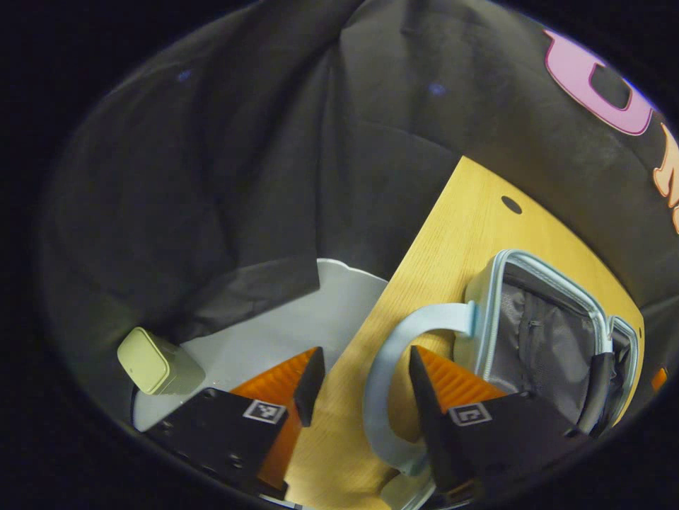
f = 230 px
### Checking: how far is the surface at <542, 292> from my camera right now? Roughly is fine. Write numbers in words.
sixteen centimetres

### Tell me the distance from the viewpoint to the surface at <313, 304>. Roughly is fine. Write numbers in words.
eighty-eight centimetres

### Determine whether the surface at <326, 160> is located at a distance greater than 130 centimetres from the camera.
no

